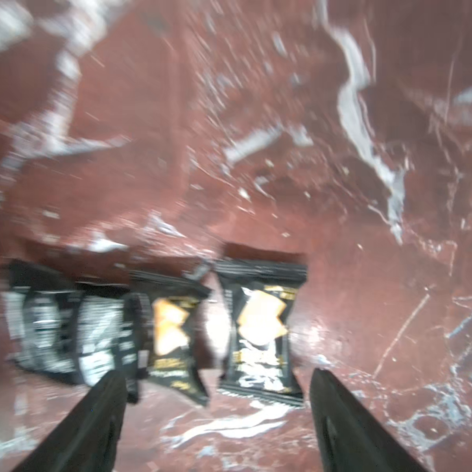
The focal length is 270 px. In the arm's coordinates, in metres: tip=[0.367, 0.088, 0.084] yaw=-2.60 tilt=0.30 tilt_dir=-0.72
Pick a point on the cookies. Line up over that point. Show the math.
Cookies: pixel (261, 327)
Spot straight below the gripper: (228, 303)
Gap right in the image ≈ 0.020 m
Gap up in the image ≈ -0.012 m
Image right, in the arm's axes = (cos(yaw), sin(yaw)) = (cos(-2.60), sin(-2.60)) = (-0.857, -0.516)
Image up, in the arm's axes = (-sin(yaw), cos(yaw)) = (0.516, -0.857)
Move = gap right × image right + gap up × image up = 0.020 × (-0.857, -0.516) + (-0.012) × (0.516, -0.857) = (-0.023, 0.000) m
Goal = tip + move = (0.367, 0.088) + (-0.023, 0.000) = (0.344, 0.088) m
Distance to move = √((-0.023)² + 0.000²) = 0.023 m
Lined up to begin with (within 0.02 m)? 0.023 ≥ 0.02, so no
